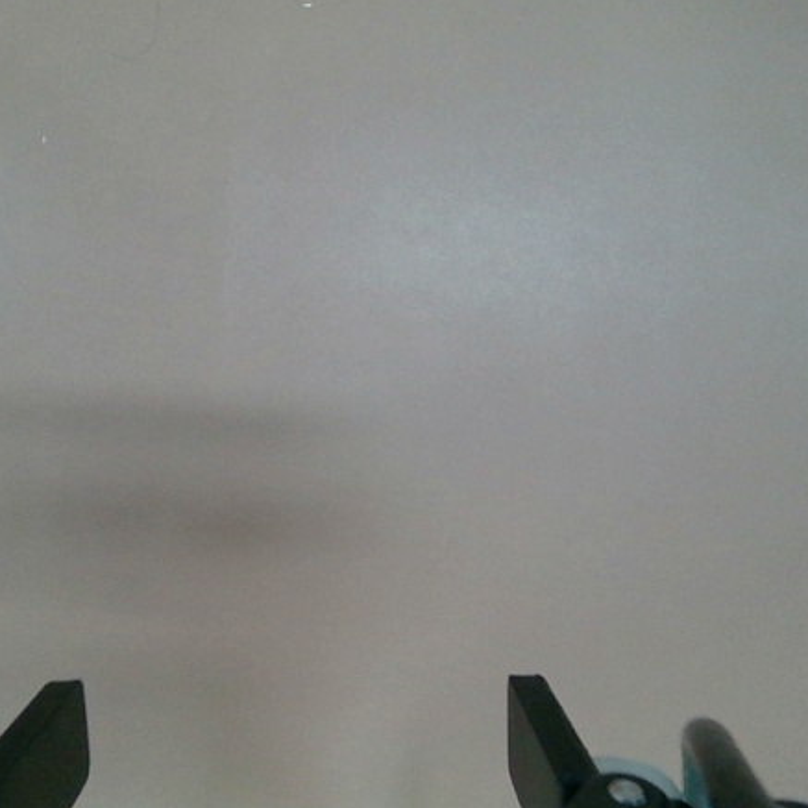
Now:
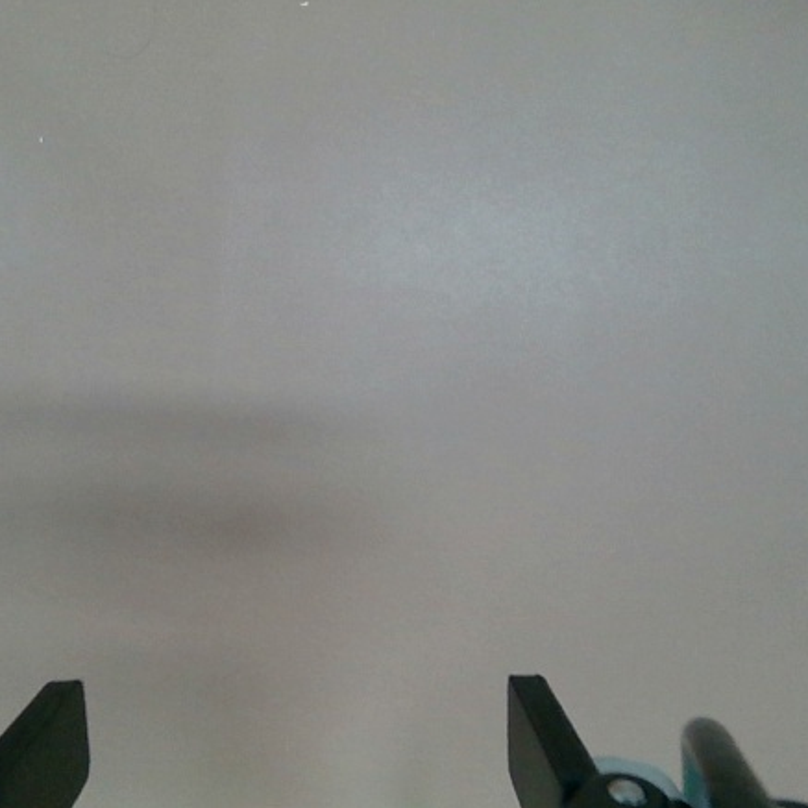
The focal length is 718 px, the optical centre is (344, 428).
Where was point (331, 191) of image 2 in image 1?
[334, 192]
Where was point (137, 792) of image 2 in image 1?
[138, 792]
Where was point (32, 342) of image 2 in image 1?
[34, 342]
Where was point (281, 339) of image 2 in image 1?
[284, 339]
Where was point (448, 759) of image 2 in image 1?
[449, 759]
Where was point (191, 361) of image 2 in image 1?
[193, 361]
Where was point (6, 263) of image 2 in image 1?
[9, 263]
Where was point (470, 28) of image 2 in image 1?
[473, 30]
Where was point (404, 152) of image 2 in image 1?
[406, 153]
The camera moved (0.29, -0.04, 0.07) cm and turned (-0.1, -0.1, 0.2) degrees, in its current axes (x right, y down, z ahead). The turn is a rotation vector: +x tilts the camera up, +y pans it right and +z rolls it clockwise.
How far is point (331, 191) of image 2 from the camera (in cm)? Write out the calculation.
In image 1: (334, 192)
Lens distortion: small
Without the rotation = (334, 192) rotated by (0.1, 0.1, -0.2) degrees = (334, 191)
Disparity in x = 334 - 331 = 3 px, too small to triangulate
Depth by eye: about 59.0 cm
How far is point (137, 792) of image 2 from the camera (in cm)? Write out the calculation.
In image 1: (138, 792)
Lens distortion: small
Without the rotation = (138, 792) rotated by (0.1, 0.1, -0.2) degrees = (141, 791)
Disparity in x = 141 - 137 = 4 px, too small to triangulate
Depth by eye: about 67.5 cm
